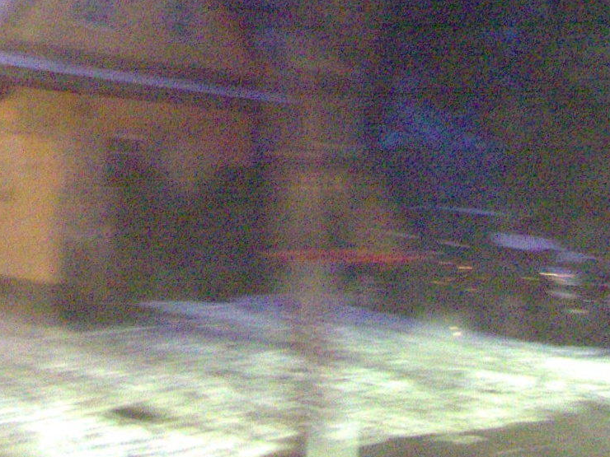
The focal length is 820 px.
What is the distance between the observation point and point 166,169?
12741 mm

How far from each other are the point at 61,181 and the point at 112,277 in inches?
94.7

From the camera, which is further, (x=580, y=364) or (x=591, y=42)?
(x=591, y=42)

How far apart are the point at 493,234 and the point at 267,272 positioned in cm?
440

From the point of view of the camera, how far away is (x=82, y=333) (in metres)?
9.81

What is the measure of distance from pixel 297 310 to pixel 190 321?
1.57 m

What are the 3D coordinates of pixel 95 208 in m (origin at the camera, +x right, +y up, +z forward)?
(-3.76, 0.34, 14.32)

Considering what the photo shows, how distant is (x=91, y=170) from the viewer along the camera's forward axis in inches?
562

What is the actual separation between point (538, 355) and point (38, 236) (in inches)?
352

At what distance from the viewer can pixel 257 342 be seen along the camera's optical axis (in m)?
9.30

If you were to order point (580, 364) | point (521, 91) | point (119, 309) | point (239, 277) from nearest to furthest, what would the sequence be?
point (580, 364)
point (119, 309)
point (239, 277)
point (521, 91)

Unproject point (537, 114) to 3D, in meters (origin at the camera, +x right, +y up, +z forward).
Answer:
(4.43, 2.12, 16.44)

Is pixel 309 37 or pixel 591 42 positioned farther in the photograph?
pixel 591 42

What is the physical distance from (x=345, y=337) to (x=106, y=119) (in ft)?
22.8

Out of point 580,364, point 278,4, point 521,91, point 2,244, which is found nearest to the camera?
point 278,4

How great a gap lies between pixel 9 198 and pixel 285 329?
7695 mm

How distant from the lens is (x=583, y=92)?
15.8m

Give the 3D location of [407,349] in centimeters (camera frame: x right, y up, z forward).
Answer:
(110, -128, 921)

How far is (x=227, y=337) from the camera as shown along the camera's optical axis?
31.6ft

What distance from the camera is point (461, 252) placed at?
11.4 m

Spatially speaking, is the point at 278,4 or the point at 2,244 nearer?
the point at 278,4

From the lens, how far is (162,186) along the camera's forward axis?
12568 millimetres

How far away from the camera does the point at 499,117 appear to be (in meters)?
19.5
